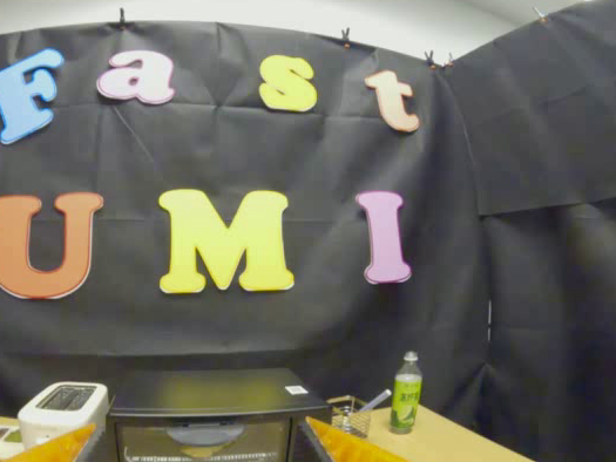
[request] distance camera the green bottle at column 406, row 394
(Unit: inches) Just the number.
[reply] 28.6
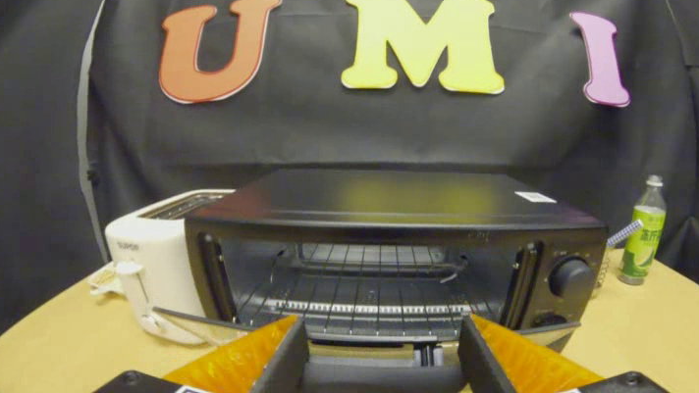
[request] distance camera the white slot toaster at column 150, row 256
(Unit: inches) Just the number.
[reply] 9.5
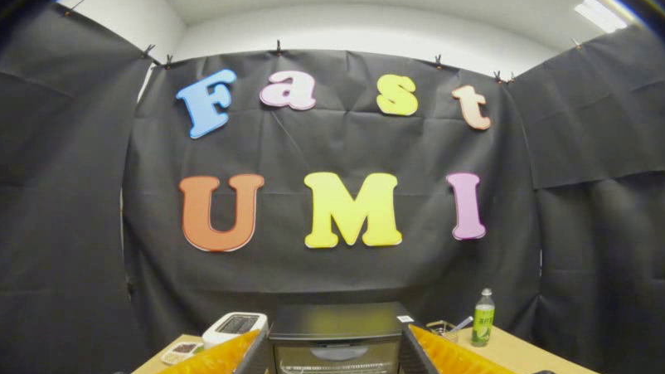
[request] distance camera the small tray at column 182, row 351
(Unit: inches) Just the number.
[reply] 21.5
